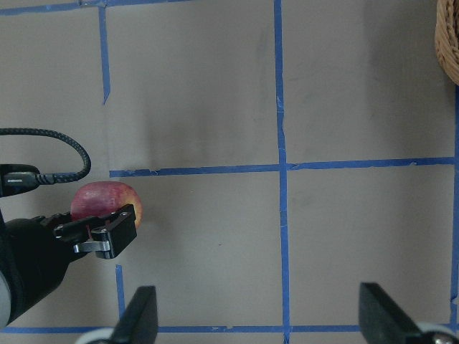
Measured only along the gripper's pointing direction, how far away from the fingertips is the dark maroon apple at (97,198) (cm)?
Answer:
22.8 cm
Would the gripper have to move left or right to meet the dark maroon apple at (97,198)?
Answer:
left
